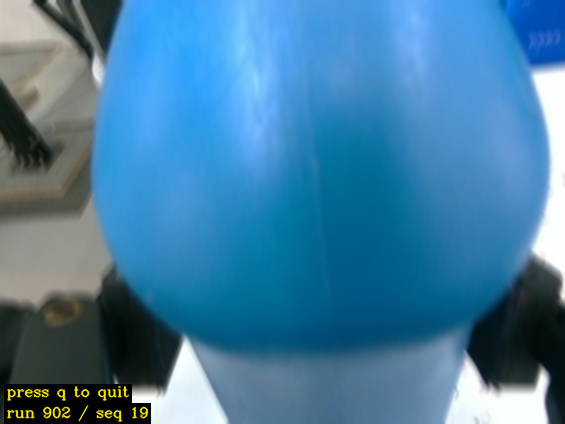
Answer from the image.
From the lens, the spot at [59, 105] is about 187 centimeters away.
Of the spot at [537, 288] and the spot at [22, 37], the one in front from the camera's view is the spot at [537, 288].
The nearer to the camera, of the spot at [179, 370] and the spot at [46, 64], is the spot at [179, 370].
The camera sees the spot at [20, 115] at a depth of 140 centimeters.
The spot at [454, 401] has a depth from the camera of 16 centimeters.
